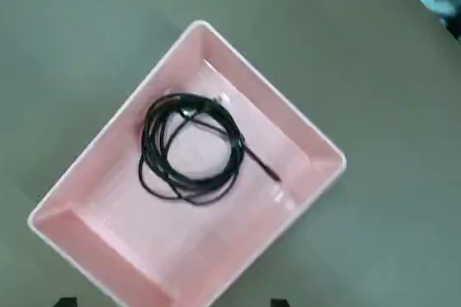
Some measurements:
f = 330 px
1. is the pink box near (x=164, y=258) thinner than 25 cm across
no
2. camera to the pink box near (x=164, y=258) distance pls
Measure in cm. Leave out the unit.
50.7
